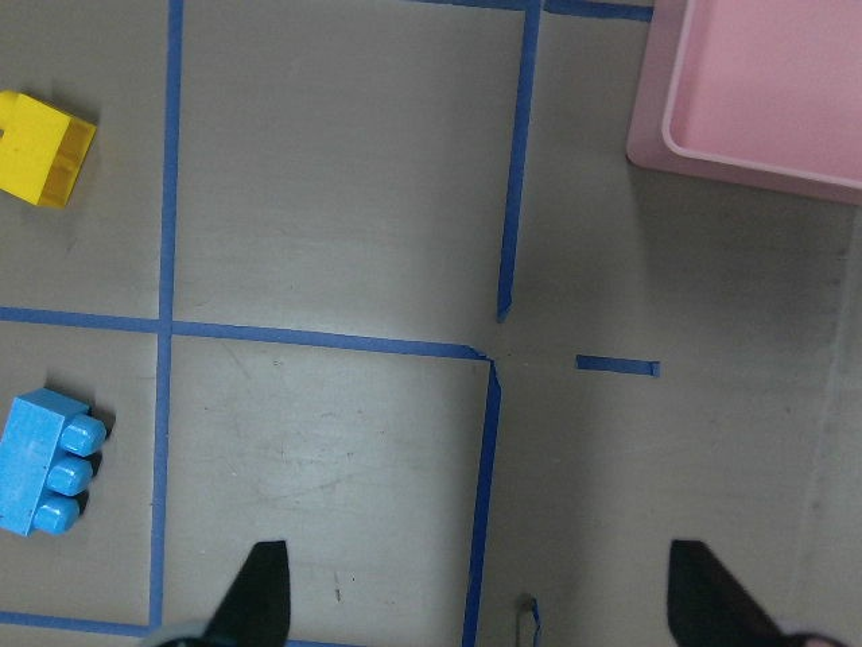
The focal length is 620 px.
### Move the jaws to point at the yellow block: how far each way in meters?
Left by 0.270 m and up by 0.150 m

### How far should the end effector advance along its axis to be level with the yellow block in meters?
0.263 m

